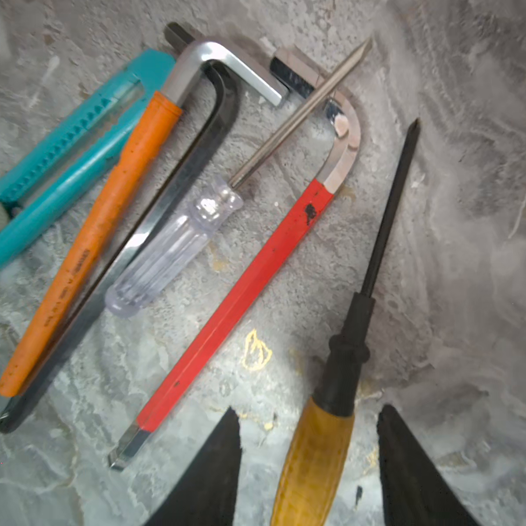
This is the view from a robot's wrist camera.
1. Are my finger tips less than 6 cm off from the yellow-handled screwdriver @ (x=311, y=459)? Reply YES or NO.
YES
